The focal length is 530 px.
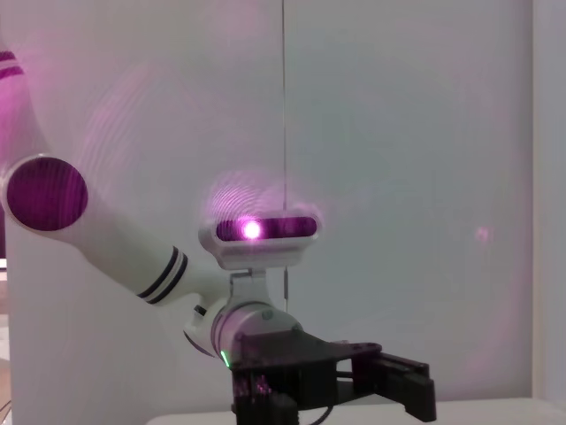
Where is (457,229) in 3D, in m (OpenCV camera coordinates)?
(0.242, 0.023, 0.771)

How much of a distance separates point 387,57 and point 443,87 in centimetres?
8.9

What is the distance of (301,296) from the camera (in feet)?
2.48

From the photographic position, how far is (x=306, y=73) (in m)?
0.74

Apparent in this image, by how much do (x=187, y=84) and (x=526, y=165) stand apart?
1.611ft

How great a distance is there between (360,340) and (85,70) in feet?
1.73

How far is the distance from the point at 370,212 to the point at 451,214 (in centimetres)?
11.7

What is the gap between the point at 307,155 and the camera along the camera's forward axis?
74.6cm

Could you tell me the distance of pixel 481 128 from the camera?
766mm

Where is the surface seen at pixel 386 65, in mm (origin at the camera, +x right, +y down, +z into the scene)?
(136, -207, 749)

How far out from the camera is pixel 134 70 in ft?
2.36

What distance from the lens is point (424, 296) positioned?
30.36 inches

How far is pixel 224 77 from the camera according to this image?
730 millimetres

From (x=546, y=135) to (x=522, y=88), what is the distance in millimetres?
77

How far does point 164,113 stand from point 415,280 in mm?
420

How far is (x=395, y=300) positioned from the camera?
768 mm

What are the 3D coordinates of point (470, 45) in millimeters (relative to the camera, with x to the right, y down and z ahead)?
(254, -236, 759)

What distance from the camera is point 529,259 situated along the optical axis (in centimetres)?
78.2
